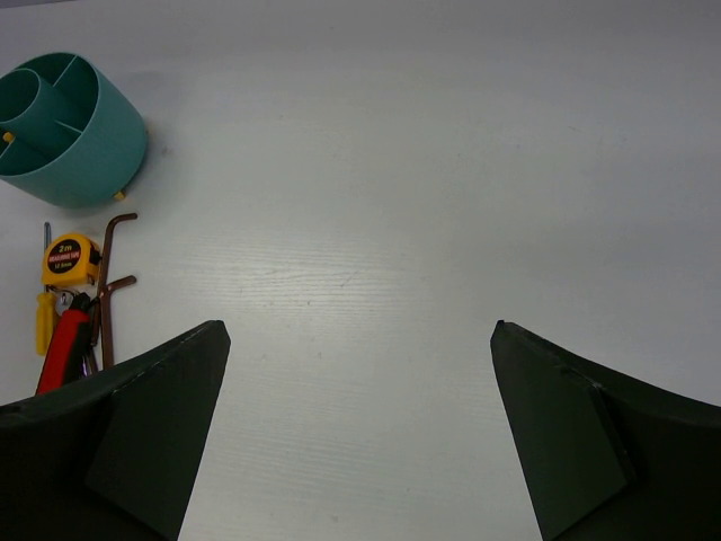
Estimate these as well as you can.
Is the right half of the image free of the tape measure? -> yes
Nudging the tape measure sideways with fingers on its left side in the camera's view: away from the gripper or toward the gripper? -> toward the gripper
